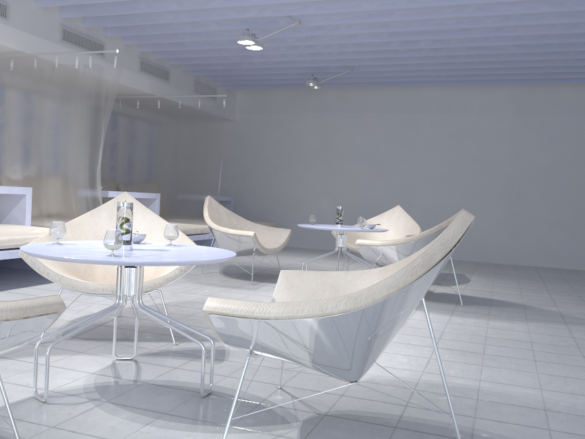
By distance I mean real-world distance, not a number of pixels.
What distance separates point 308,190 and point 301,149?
0.67 m

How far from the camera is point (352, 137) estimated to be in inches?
373

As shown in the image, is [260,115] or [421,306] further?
[260,115]

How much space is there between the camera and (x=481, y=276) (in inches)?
275

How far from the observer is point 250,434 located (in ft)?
6.49

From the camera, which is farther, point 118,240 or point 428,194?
point 428,194

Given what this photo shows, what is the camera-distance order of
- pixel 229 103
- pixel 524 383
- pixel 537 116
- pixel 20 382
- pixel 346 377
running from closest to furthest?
pixel 346 377
pixel 20 382
pixel 524 383
pixel 537 116
pixel 229 103

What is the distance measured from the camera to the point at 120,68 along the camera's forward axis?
5.24 meters

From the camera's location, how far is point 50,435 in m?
1.87

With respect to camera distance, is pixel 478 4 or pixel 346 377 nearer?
pixel 346 377

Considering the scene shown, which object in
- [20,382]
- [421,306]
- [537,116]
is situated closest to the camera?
[20,382]

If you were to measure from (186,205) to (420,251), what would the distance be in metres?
5.61

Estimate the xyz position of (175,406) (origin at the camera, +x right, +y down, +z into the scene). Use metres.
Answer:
(-0.42, 0.67, 2.19)

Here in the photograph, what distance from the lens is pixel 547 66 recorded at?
7.50m

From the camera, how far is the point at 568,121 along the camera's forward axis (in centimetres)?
849

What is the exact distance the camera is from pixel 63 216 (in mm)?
5448

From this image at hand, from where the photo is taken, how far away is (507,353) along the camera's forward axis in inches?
130

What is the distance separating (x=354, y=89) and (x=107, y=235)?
25.6ft

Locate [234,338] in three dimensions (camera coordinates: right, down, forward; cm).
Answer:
(-17, 35, 182)

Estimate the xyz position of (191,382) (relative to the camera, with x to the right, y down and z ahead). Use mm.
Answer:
(-412, 662, 2488)

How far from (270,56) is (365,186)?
2774mm

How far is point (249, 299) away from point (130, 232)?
7.52ft

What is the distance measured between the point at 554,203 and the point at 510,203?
1.84ft
